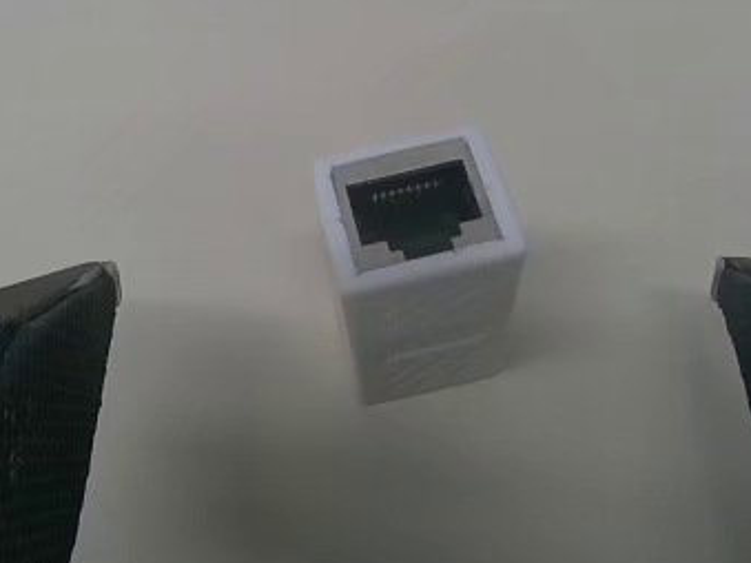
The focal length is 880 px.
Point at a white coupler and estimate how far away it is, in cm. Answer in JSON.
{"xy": [422, 260], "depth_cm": 9.3}
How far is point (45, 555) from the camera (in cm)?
7.6
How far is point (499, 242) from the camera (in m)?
0.093
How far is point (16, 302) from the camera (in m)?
0.081
